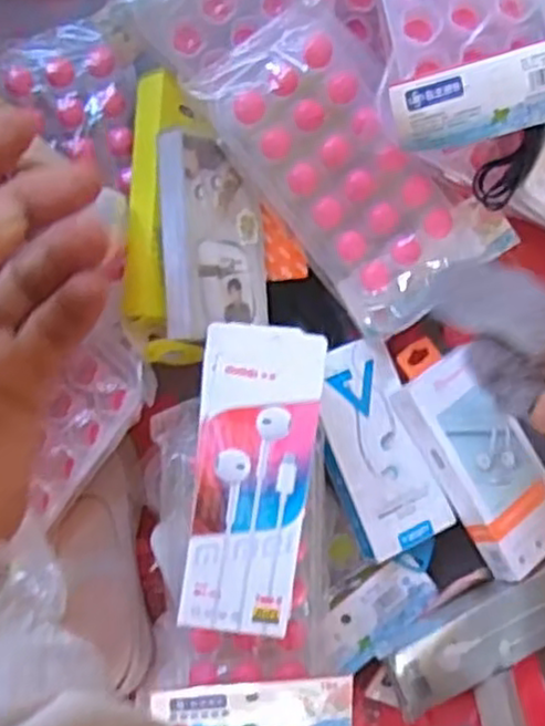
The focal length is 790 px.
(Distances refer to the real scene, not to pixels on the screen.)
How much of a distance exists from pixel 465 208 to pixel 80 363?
13.20 inches

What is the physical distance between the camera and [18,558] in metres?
0.50

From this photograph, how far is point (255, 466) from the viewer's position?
550mm

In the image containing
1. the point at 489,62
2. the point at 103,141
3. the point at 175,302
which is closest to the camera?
the point at 489,62

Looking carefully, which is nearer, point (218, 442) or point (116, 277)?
point (218, 442)

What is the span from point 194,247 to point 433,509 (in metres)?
0.29

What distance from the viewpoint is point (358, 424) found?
0.64m

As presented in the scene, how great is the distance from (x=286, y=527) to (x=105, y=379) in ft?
0.58

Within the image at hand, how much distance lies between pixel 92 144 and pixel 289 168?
6.60 inches

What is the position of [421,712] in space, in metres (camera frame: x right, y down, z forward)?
(0.126, 0.294, 0.659)

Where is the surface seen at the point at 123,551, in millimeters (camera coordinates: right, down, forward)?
(-117, 148, 622)

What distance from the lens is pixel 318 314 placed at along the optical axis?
0.68 m

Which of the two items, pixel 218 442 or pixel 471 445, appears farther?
pixel 471 445

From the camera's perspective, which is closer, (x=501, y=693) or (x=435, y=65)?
(x=435, y=65)

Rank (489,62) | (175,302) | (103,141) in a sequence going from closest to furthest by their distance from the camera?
(489,62), (175,302), (103,141)

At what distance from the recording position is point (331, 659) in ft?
2.12

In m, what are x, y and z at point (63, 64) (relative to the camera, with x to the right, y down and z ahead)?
(-0.166, -0.237, 0.631)

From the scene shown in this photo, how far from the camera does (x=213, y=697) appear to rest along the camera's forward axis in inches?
23.15

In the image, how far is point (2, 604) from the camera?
1.510 ft

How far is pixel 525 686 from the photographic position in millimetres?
696

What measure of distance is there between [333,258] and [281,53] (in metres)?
0.16

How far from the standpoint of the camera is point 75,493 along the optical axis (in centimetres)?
60.2

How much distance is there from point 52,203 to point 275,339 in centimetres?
33.0
